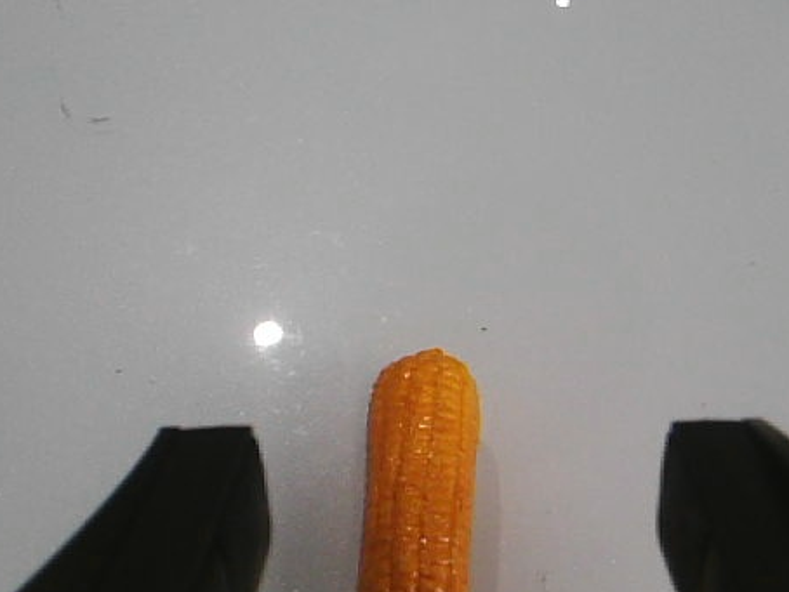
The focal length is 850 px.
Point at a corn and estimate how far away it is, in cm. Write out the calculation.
Location: (423, 530)
Opposite edges: (363, 518), (472, 524)
Size in the image = √((472 - 363)² + (524 - 518)²) = 109 px
True size ≈ 3.9 cm
Distance = focal length × true size / size in the image = 850 × 3.9 / 109 = 30.4 cm
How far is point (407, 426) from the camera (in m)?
0.32
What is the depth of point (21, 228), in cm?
42.3
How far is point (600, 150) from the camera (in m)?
0.46
